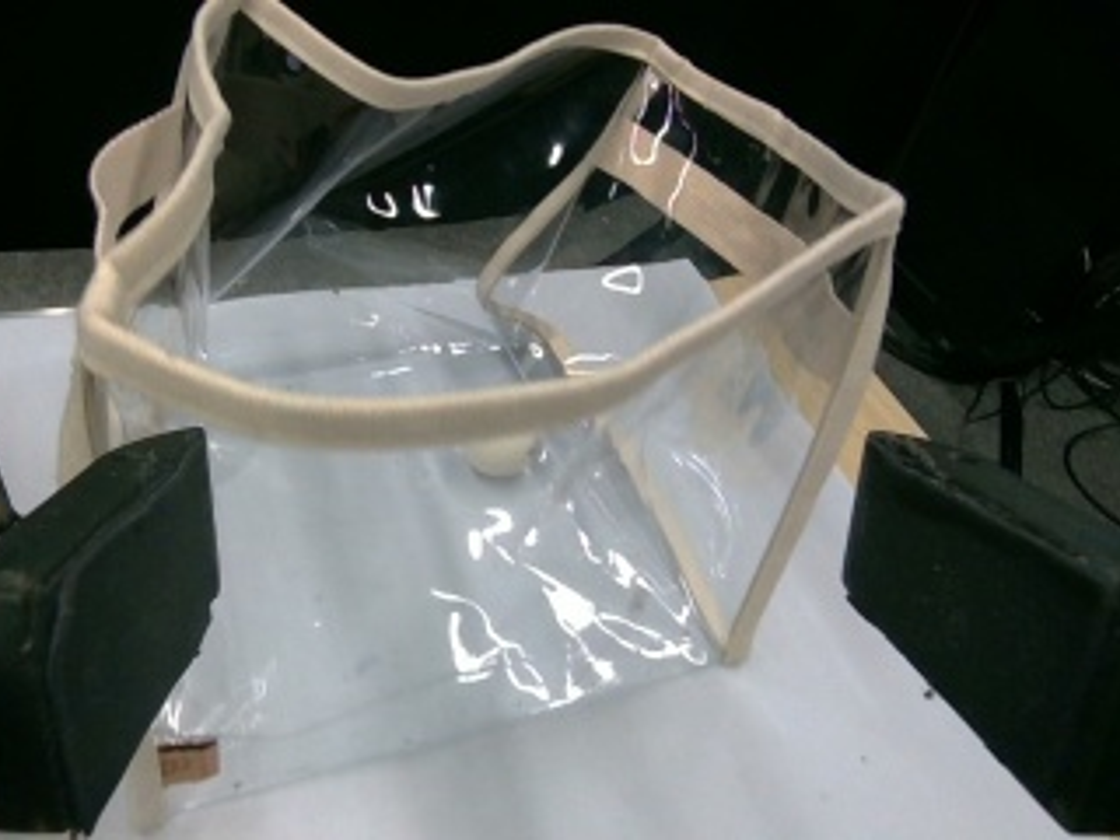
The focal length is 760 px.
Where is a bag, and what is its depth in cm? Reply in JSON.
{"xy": [491, 288], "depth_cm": 39.8}
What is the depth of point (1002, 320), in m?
1.429
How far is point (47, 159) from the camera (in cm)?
106.9
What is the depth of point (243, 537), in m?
0.341
